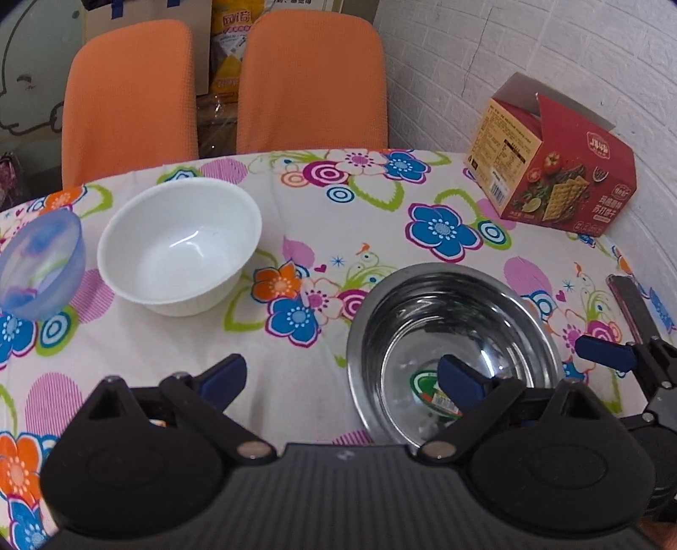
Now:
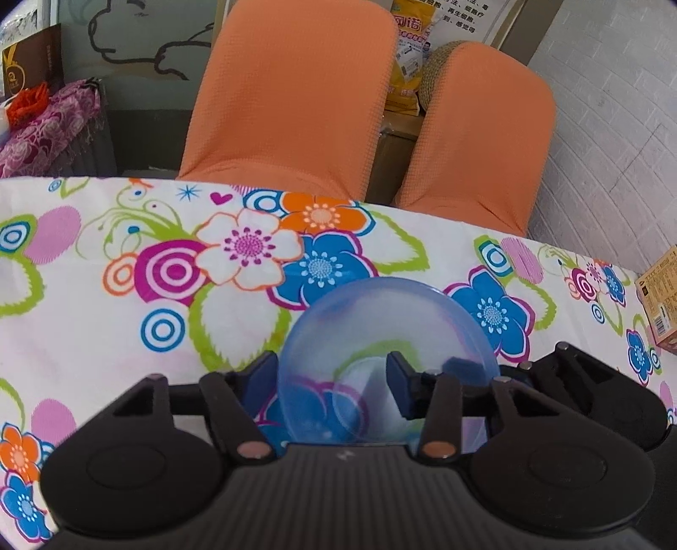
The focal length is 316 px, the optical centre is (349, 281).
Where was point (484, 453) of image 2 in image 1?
on the gripper
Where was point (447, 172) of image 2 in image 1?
[274, 135]
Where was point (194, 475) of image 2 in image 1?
on the gripper
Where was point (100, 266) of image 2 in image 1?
out of view
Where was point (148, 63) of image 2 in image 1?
[45, 127]
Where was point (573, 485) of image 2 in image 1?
on the gripper
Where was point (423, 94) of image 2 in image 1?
hidden
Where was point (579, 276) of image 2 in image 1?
[320, 166]
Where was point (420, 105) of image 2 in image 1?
hidden
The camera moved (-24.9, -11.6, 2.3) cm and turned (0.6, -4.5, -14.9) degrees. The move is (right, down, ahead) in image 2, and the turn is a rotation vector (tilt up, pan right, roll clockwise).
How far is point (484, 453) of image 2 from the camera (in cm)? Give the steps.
In image 1: it moves with the camera, so can't triangulate
Depth ~ 5.5 cm
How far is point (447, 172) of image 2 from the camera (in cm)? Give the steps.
In image 1: (274, 135)
Lens distortion: too large to triangulate
Depth ~ 65.6 cm
